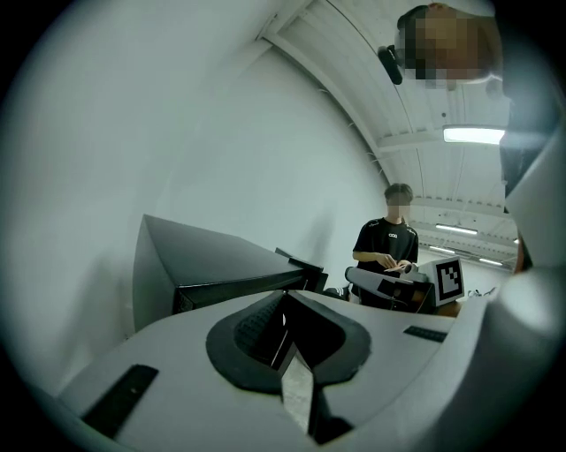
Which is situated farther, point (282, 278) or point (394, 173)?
point (394, 173)

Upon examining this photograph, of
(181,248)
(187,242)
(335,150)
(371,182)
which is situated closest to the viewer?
(181,248)

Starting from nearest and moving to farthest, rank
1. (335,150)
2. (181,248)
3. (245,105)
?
(181,248) < (245,105) < (335,150)

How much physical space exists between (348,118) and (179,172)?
208.8cm

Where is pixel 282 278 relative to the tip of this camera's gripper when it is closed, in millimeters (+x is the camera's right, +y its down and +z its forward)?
(-9, 50, 139)

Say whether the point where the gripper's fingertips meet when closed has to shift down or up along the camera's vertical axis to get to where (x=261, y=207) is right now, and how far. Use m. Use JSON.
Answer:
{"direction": "up", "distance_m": 0.185}

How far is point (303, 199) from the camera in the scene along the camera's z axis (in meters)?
1.151

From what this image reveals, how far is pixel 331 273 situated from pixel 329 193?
95.0cm

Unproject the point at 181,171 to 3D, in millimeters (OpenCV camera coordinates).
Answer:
(-574, -307, 623)

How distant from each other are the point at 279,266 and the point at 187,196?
70.4 centimetres

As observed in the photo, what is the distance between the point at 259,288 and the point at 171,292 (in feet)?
0.395

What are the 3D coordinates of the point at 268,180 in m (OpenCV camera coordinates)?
(-0.106, -0.329, 0.942)

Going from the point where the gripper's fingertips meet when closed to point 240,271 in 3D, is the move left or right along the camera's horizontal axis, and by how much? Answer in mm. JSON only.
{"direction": "left", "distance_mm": 68}

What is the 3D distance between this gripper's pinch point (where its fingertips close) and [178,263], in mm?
130

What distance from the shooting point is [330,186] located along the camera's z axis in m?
1.336

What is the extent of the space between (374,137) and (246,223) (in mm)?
2344

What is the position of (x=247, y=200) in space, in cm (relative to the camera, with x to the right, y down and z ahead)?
(-24.1, -16.6, 87.4)

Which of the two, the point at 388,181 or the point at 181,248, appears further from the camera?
the point at 388,181

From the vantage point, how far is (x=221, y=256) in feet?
0.696

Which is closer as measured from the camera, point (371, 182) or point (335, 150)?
point (335, 150)

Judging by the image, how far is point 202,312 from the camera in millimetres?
66

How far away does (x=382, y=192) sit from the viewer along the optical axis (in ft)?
7.572

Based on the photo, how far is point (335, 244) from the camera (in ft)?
4.941

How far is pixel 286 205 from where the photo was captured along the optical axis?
105.2cm

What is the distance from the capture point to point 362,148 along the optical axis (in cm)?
171.6

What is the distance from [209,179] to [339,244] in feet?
4.877

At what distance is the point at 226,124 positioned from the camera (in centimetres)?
71.8
